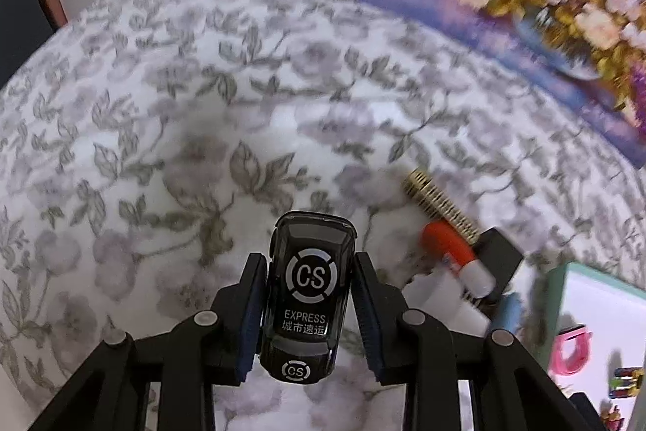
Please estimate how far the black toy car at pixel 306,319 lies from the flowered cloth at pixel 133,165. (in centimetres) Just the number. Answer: 24.3
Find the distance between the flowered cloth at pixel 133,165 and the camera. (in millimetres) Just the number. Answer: 261
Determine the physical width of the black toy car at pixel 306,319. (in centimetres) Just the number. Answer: 2.8
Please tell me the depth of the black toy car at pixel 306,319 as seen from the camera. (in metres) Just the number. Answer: 0.096
